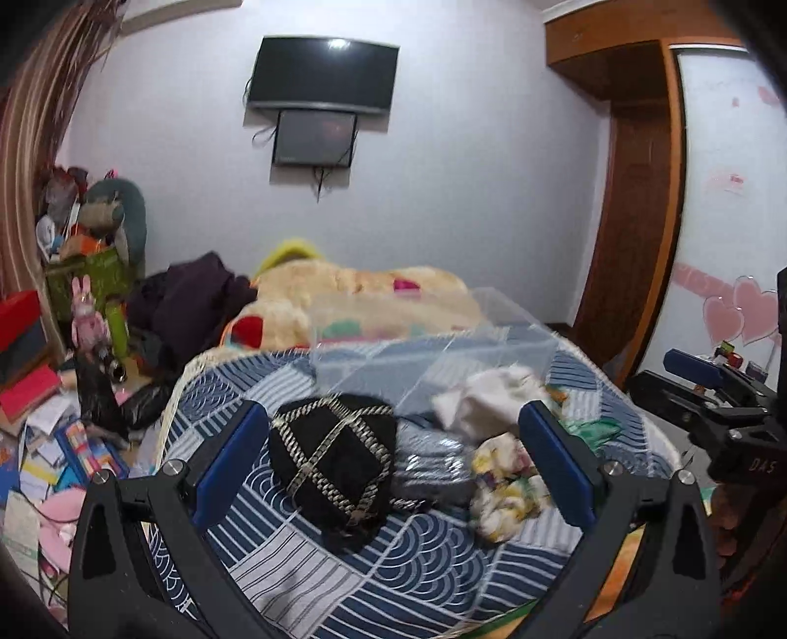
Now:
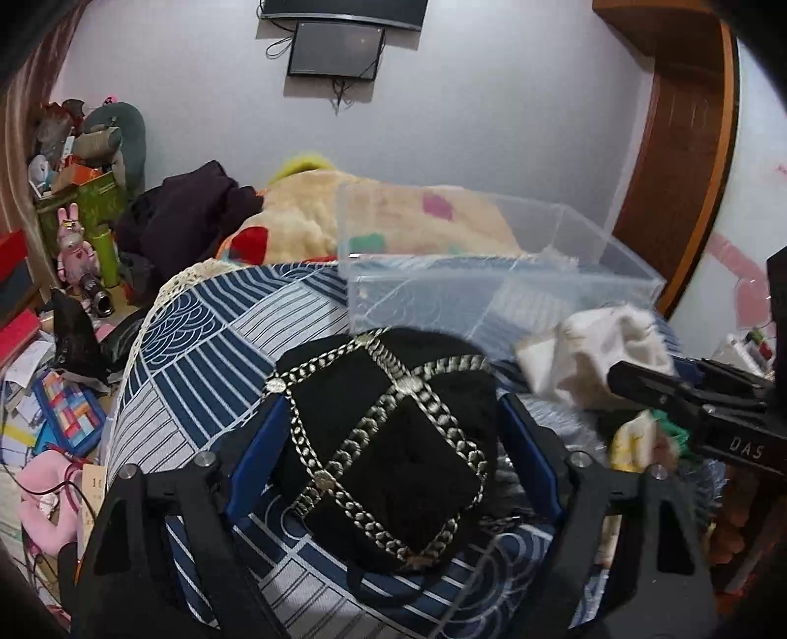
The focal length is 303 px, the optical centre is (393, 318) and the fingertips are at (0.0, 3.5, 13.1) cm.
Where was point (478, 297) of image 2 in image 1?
[415, 370]
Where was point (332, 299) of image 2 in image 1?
[313, 376]
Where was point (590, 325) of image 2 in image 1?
[476, 379]
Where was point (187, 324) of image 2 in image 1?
[213, 393]
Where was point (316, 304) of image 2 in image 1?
[302, 380]
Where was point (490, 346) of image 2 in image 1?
[418, 402]
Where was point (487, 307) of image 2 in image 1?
[421, 376]
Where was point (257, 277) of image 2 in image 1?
[260, 361]
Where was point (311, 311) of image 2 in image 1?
[299, 385]
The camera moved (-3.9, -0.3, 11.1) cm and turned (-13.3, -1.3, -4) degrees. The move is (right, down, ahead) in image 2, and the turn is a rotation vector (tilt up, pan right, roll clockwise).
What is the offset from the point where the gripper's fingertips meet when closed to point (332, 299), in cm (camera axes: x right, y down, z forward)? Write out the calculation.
Match in image 1: (313, 376)
Lens distortion: too large to triangulate
Estimated depth ~ 23.7 cm
Right of the camera = (x - centre x) * depth / focal length = (332 - 393) * 23.7 / 303 = -4.8 cm
Down from the camera = (y - centre y) * depth / focal length = (299 - 318) * 23.7 / 303 = -1.5 cm
From the fingertips = (right, down, depth) - fingertips = (-4.8, -1.5, 23.7) - (0.0, 3.5, 13.1) = (-4.8, -5.0, 10.6) cm
Would the fingertips close on that exact spot? no
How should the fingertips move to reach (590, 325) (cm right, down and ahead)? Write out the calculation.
Match in image 1: (476, 379)
Lens distortion: too large to triangulate
Estimated depth ~ 14.5 cm
Right of the camera ~ 11.1 cm
Down from the camera ~ 0.4 cm
From the fingertips = (right, down, depth) - fingertips = (11.1, 0.4, 14.5) - (0.0, 3.5, 13.1) = (11.1, -3.1, 1.4) cm
Would the fingertips close on that exact spot? no
